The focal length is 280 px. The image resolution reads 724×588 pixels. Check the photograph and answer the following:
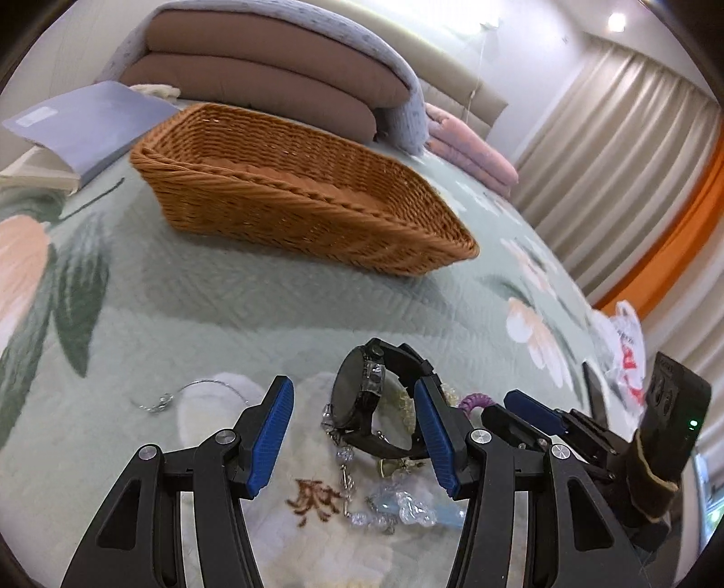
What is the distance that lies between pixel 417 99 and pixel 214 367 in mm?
710

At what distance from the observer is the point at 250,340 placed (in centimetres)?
14.7

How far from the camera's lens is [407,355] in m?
0.152

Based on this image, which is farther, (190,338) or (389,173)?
(389,173)

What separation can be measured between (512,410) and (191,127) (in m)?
0.368

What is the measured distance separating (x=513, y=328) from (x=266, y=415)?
0.320 m

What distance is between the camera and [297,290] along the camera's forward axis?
186 mm

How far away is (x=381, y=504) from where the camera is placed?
11.9 centimetres

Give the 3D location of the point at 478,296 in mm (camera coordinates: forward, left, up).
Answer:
(316, -147, 16)

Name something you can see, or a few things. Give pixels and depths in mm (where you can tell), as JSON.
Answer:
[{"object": "plastic bag", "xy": [627, 348]}, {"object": "blue folder", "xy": [86, 127]}, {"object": "black wristwatch", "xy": [369, 398], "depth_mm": 120}, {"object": "thin silver chain", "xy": [163, 403]}, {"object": "wicker basket", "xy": [290, 195], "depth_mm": 142}]

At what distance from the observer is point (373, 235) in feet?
0.623

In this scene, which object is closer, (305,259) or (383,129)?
(305,259)

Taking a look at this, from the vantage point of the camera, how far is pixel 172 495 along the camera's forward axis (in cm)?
5.8

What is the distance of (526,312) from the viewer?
370 millimetres

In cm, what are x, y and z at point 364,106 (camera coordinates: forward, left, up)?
(51.6, -1.6, 46.2)

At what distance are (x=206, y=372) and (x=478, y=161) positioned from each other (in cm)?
144.5

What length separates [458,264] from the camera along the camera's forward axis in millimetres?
343

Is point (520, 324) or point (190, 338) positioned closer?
point (190, 338)
